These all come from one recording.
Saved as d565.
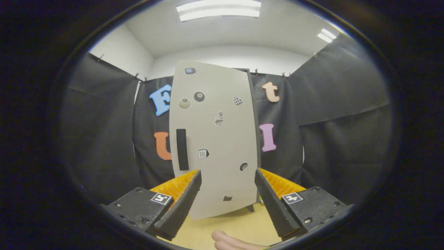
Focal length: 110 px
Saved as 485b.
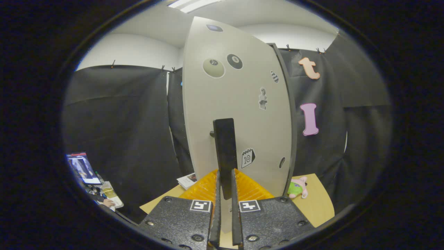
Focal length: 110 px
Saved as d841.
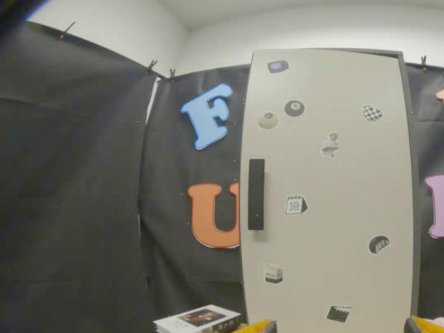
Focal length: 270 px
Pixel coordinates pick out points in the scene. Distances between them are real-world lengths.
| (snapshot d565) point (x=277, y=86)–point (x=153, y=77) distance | 1.7 m. |
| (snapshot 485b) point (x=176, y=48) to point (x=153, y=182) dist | 2.3 m. |
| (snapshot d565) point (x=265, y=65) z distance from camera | 1.3 m. |
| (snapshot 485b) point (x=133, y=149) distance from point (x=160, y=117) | 0.5 m. |
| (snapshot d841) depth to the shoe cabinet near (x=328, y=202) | 0.5 m. |
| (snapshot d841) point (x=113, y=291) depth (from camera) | 1.0 m. |
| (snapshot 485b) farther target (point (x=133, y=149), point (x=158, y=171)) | Point (x=158, y=171). |
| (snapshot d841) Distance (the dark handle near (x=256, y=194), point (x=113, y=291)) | 0.9 m. |
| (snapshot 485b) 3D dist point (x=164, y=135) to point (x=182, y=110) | 0.3 m. |
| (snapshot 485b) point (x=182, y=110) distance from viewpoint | 1.1 m. |
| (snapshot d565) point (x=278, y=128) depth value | 1.1 m. |
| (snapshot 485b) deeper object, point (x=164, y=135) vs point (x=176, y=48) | Point (x=176, y=48). |
